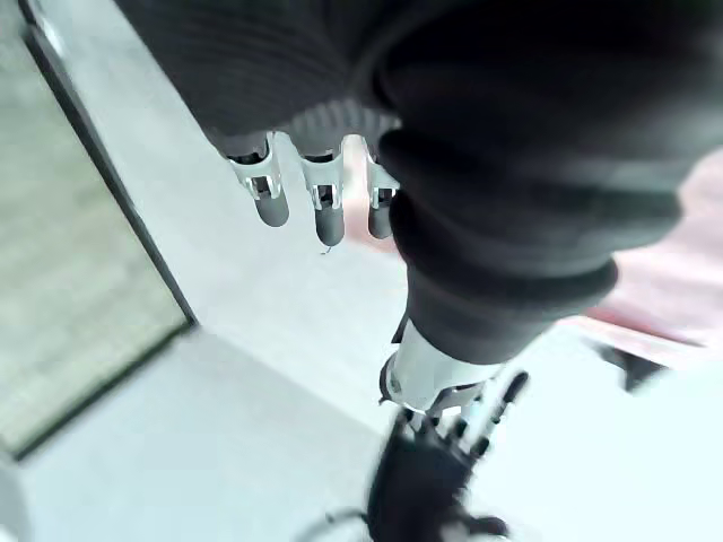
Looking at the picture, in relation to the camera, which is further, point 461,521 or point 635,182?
point 461,521

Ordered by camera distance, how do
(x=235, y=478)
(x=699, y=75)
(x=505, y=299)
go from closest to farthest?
(x=699, y=75)
(x=505, y=299)
(x=235, y=478)

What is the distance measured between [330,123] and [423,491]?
24.5 centimetres

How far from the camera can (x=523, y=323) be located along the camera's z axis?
0.082 m

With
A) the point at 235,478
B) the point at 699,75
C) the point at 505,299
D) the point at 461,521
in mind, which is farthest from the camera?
the point at 235,478

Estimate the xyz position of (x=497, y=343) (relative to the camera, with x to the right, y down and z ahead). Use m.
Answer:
(0.035, 0.017, 0.093)

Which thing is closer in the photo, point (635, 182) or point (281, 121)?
point (635, 182)

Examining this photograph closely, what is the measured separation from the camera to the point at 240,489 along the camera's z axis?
82.3 cm

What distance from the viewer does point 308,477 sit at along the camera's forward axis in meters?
0.844

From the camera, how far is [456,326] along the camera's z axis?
89mm

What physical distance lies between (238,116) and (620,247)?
0.089 meters

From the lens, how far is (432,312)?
0.091 m

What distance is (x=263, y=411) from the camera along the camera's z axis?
94.8 centimetres

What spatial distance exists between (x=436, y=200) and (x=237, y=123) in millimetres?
52

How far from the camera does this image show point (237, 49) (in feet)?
0.203

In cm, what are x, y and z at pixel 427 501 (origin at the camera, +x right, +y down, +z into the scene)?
(4.0, 15.0, 23.4)

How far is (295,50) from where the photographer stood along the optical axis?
60mm

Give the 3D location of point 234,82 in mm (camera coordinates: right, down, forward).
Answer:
(-28, -42, 71)

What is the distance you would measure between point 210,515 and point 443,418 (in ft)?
2.651

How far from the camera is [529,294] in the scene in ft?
0.239

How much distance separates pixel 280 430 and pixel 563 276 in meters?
0.975

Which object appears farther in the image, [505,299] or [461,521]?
[461,521]

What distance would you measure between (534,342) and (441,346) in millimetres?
435
